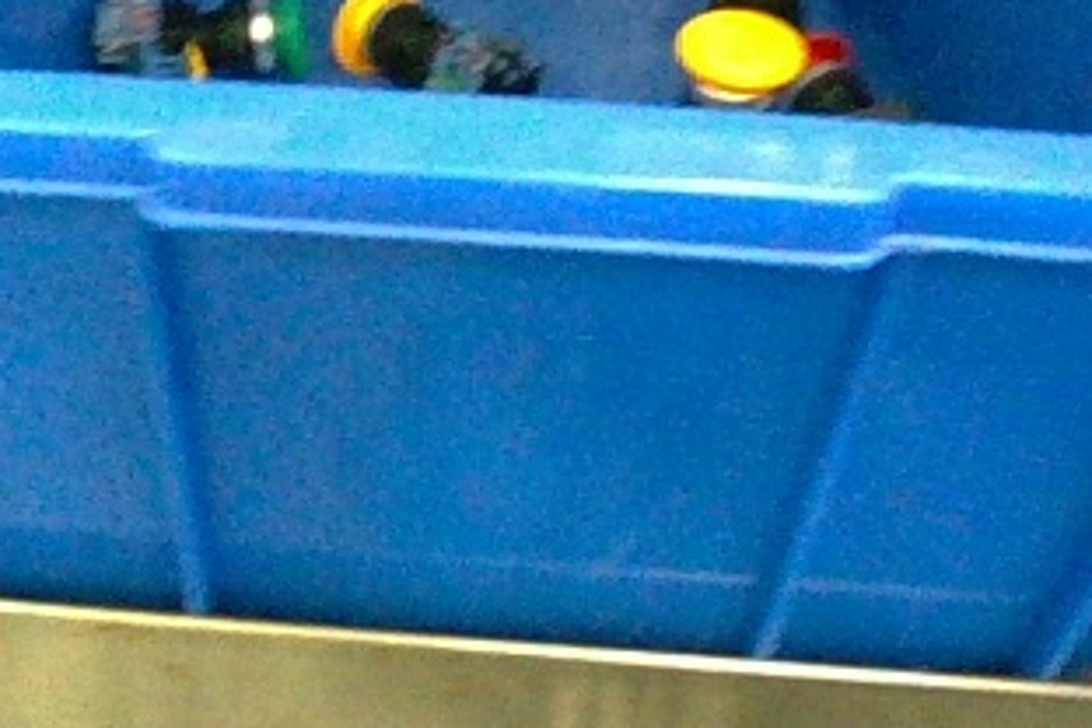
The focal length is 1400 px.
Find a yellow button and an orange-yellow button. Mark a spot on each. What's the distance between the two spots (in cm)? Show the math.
Yellow button: pixel (740, 57), depth ≈ 48.9 cm
Orange-yellow button: pixel (372, 8), depth ≈ 53.7 cm
Difference in the image plane ≈ 13.2 cm
Depth difference = 53.7 − 48.9 = 4.8 cm
Distance = √(difference in the image plane² + depth difference²) = √(13.2² + 4.8²) = 14.0 cm
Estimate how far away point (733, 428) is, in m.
0.275
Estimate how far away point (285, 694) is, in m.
0.316
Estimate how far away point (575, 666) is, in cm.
29.9
